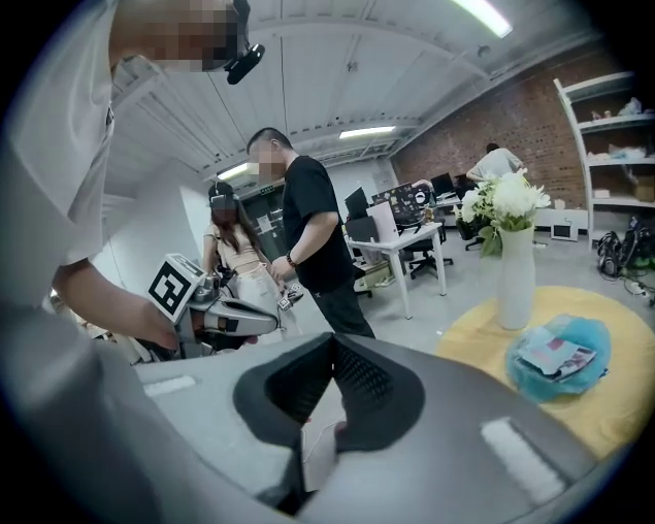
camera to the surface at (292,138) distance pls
229.9 centimetres, roughly.
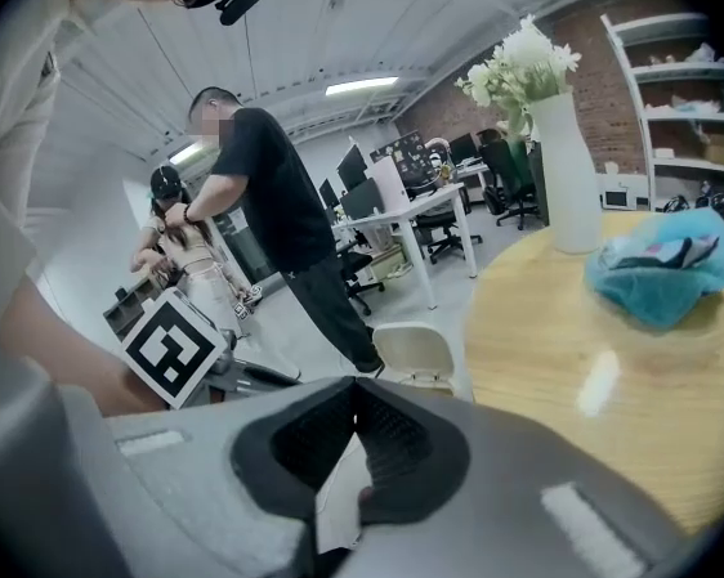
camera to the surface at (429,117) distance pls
308.1 centimetres, roughly.
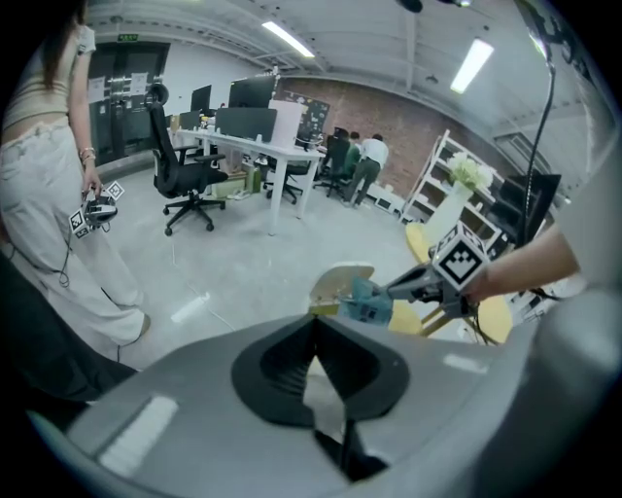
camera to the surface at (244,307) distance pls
77.3 centimetres, roughly.
